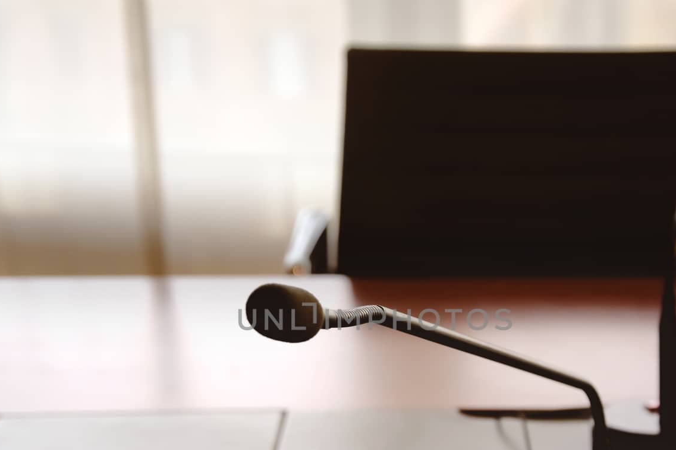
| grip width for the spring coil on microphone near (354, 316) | 1.0 cm |
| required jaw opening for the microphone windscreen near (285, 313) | 2.9 cm |
